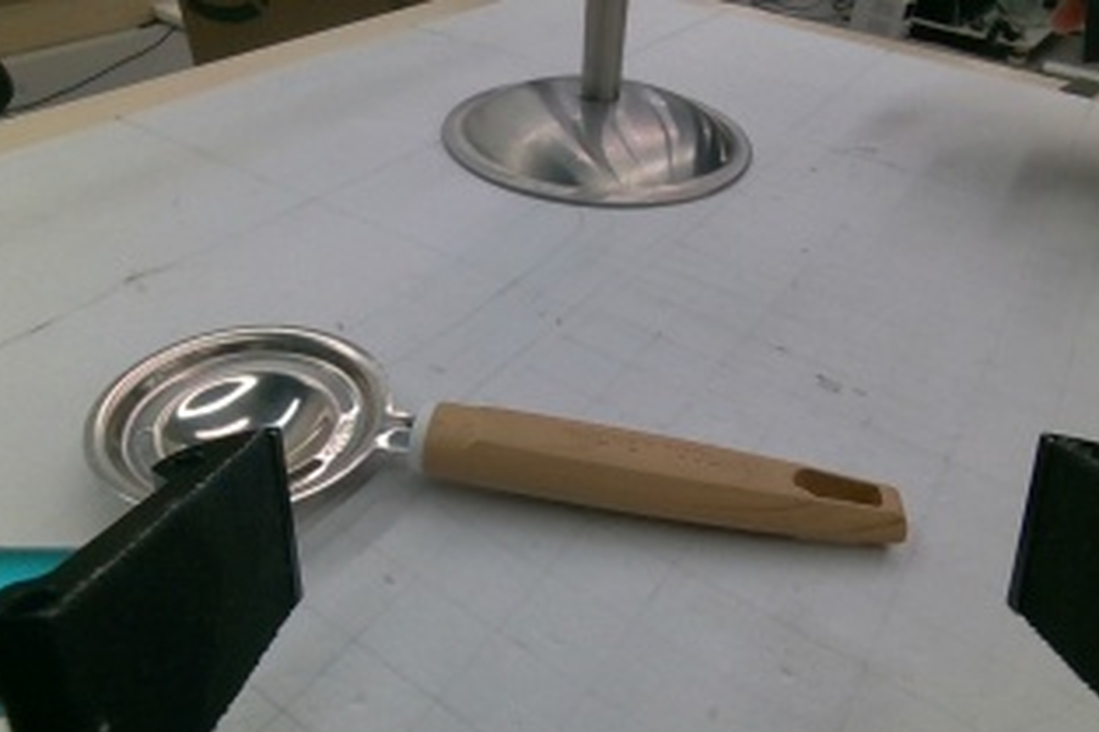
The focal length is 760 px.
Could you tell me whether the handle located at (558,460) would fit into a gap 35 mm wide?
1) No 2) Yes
2
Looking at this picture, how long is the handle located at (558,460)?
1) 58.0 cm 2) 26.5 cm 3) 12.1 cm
3
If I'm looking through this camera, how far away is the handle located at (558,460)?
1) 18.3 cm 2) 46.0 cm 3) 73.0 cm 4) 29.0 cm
1
